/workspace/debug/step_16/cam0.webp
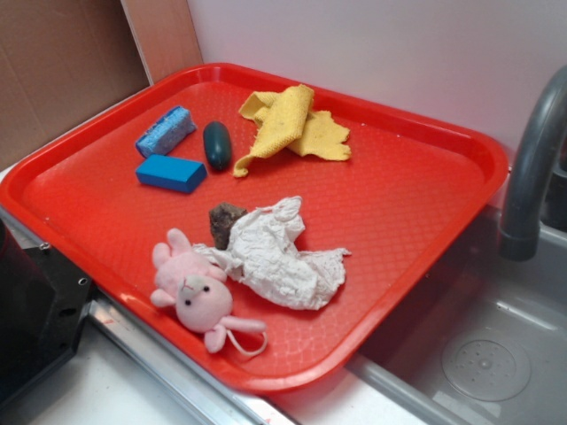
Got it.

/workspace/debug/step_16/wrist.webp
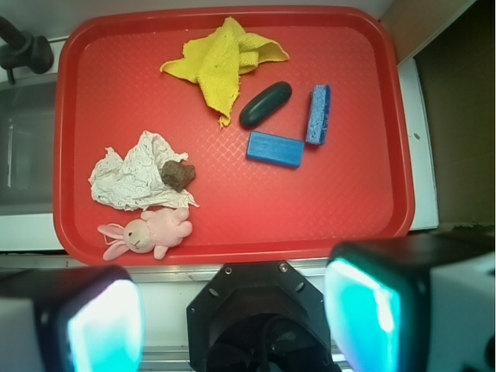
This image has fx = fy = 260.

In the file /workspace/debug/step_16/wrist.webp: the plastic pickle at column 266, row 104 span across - 3 centimeters
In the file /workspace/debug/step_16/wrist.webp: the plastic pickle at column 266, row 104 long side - 7 centimeters
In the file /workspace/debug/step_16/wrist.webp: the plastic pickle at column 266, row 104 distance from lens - 28 centimeters
